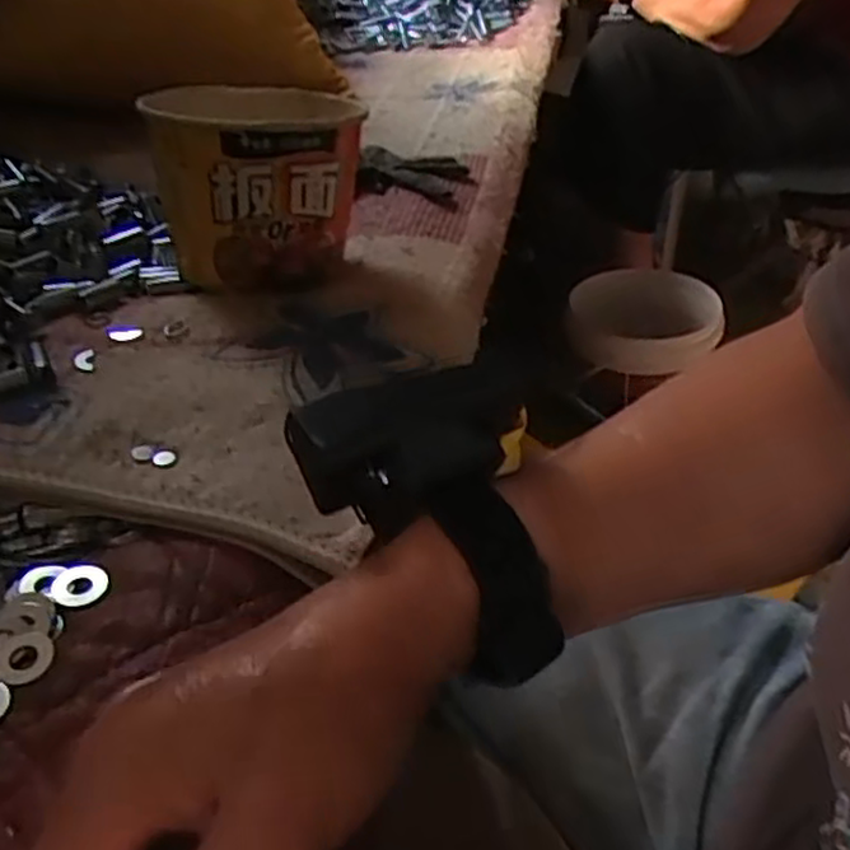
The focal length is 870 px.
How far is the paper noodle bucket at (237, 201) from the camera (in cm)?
58.9
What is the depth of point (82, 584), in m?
0.355
